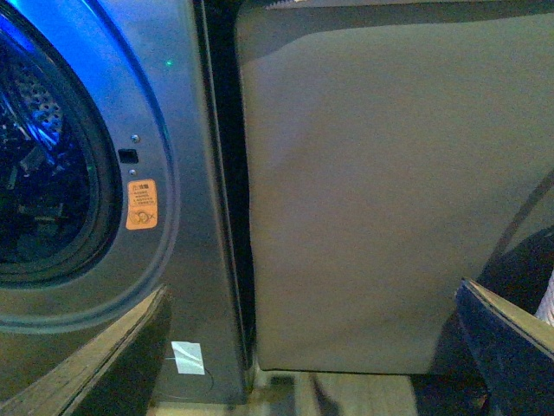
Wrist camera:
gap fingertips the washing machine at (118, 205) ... 32 centimeters
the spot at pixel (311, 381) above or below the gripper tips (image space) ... below
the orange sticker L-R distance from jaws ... left 15 centimeters
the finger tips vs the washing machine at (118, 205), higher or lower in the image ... lower
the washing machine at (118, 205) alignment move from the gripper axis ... left 18 centimeters, down 11 centimeters
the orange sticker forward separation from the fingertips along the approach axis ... 23 centimeters
